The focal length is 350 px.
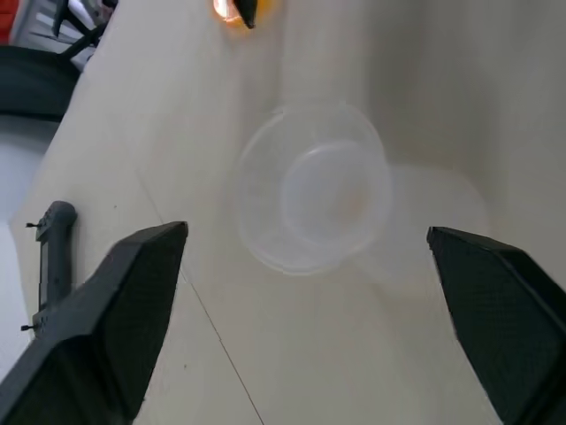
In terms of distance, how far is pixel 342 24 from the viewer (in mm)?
306

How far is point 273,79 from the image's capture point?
1.130ft

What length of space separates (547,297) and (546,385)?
0.015 meters

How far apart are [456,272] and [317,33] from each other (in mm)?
299

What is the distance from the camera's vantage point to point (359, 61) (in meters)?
0.289

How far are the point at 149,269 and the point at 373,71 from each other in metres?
0.263

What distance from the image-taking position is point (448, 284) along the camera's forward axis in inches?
3.59

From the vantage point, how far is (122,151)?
1.798 ft

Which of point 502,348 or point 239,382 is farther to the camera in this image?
point 239,382

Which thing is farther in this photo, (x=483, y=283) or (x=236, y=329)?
(x=236, y=329)

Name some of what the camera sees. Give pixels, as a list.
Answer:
- funnel (310, 188)

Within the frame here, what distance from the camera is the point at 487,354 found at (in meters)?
0.072

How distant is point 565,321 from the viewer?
0.058 metres

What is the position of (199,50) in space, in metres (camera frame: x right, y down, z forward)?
(-0.106, -0.210, 0.442)

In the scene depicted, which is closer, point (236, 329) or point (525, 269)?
point (525, 269)

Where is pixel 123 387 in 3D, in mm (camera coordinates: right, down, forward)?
(-29, 31, 62)

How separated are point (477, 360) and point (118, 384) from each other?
0.251 feet

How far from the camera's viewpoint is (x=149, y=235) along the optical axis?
0.081 metres
